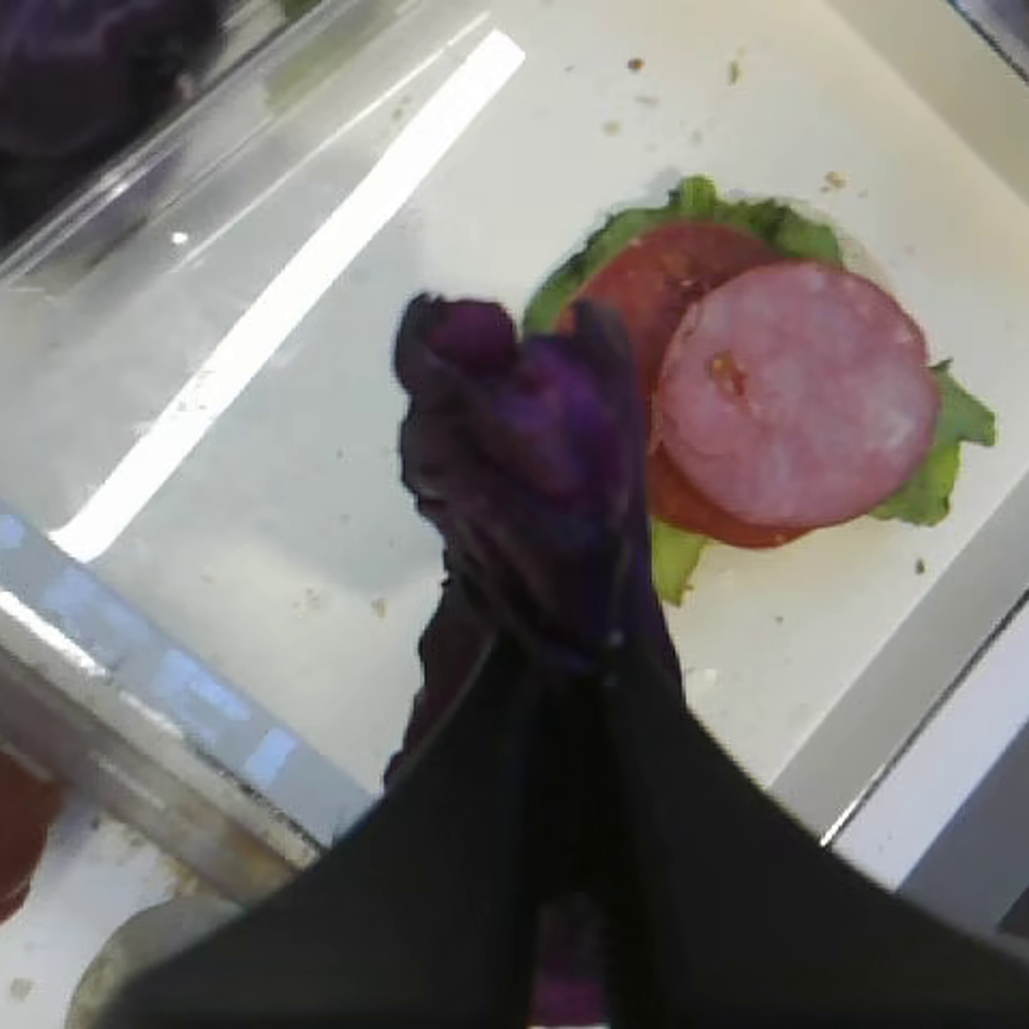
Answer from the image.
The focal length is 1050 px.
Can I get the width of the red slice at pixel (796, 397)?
6.1 cm
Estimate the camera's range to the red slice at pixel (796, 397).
23.9 cm
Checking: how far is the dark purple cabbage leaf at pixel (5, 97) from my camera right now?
22.9 cm
